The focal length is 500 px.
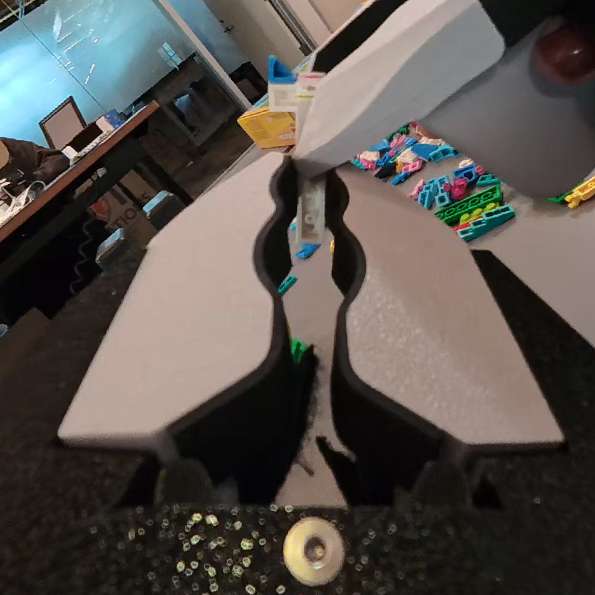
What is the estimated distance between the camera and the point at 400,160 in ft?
1.293

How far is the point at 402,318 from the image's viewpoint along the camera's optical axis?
0.270 ft

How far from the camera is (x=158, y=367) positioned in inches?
2.99

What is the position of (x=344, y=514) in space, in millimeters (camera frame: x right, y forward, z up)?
(5, 58, -22)

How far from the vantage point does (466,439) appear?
6.8 centimetres

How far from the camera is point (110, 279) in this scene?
89 mm

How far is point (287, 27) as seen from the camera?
437.8 centimetres

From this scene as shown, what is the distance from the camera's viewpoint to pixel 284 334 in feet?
0.263

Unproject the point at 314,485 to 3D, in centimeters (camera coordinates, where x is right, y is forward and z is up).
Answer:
(0.8, 24.1, -7.9)

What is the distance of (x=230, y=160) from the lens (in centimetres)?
454.2

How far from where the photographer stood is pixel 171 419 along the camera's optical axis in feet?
0.230
